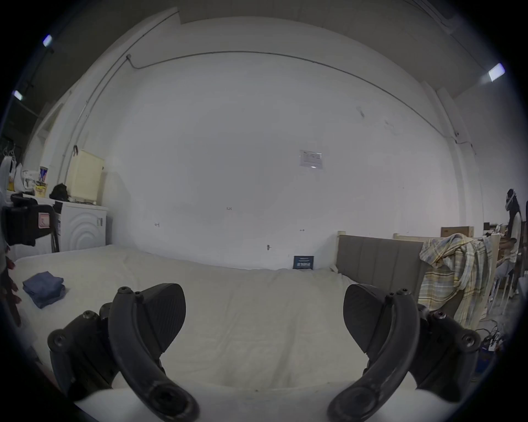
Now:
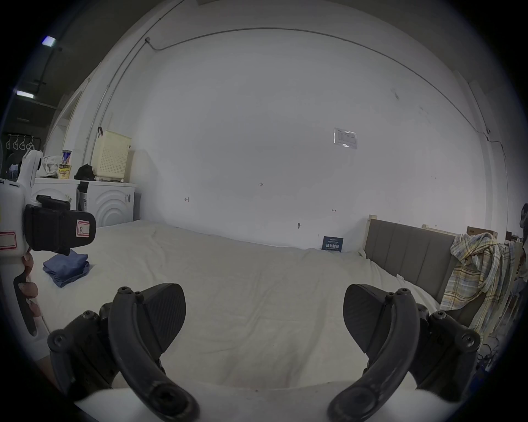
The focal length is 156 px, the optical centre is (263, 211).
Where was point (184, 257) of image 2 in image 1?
[155, 283]
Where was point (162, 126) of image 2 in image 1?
[135, 148]
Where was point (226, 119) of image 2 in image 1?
[195, 144]
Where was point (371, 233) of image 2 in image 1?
[340, 248]
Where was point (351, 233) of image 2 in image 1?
[320, 250]
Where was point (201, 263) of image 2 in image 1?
hidden
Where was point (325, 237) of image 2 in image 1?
[295, 257]
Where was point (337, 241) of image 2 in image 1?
[308, 259]
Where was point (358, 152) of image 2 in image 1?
[323, 171]
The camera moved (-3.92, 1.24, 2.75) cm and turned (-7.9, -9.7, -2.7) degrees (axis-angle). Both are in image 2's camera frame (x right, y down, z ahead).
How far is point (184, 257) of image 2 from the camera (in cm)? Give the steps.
In image 1: (155, 283)
Lens distortion: too large to triangulate
Depth by eye ≈ 68.4 cm
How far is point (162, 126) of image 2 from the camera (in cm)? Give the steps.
In image 1: (135, 148)
Lens distortion: too large to triangulate
Depth by eye ≈ 127.4 cm
